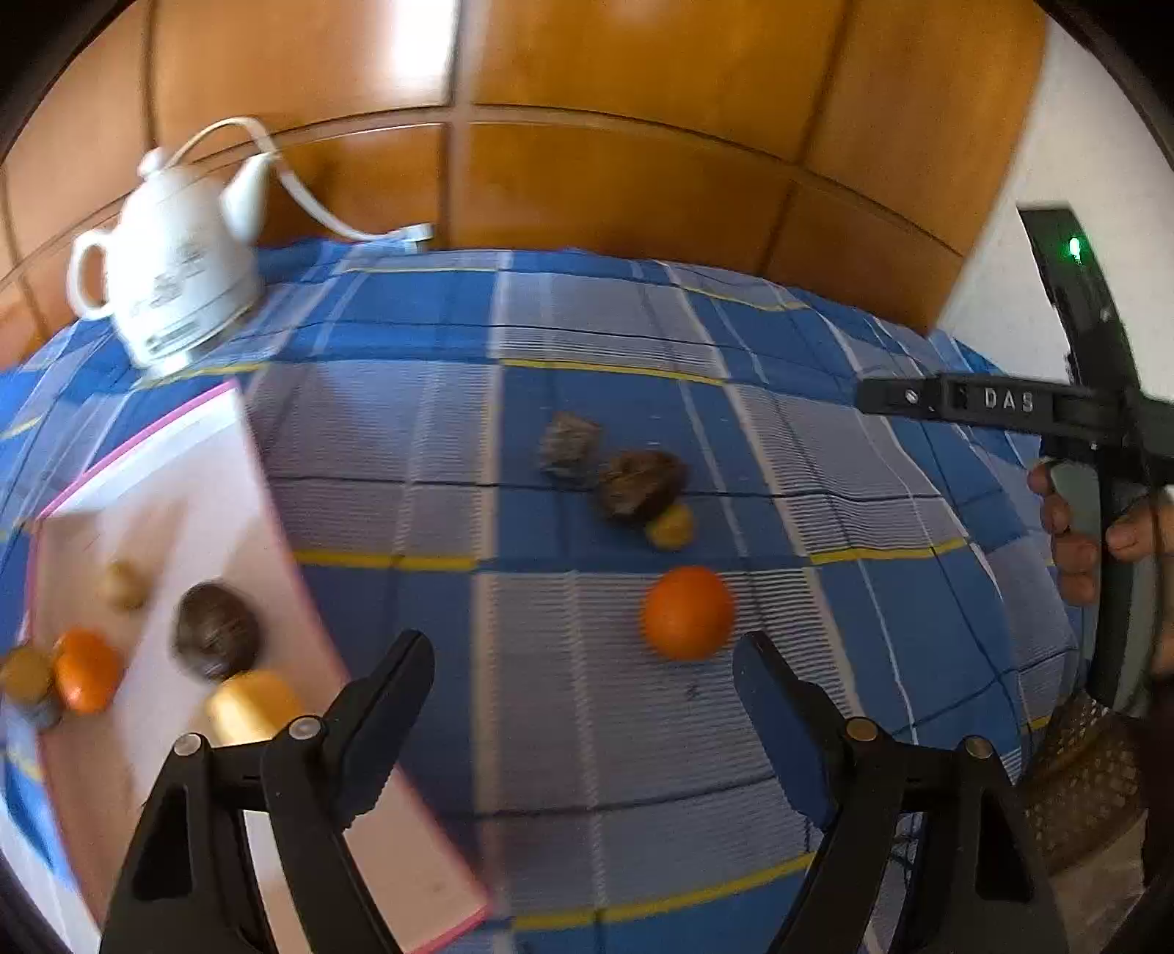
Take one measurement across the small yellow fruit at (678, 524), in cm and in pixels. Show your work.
Real size ≈ 2.5 cm
Edge pixels: (653, 545), (693, 513)
Size in the image = √((693 − 653)² + (545 − 513)²) = 51 px
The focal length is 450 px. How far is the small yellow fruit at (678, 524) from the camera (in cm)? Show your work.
Distance from the camera = focal length × real size ÷ size in the image = 450 × 2.5 ÷ 51 = 22.1 cm
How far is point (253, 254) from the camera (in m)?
0.277
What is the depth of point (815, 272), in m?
0.490
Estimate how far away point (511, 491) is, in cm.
23.0
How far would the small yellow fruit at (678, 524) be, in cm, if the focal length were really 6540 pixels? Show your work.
Distance from the camera = focal length × real size ÷ size in the image = 6540 × 2.5 ÷ 51 = 320.6 cm
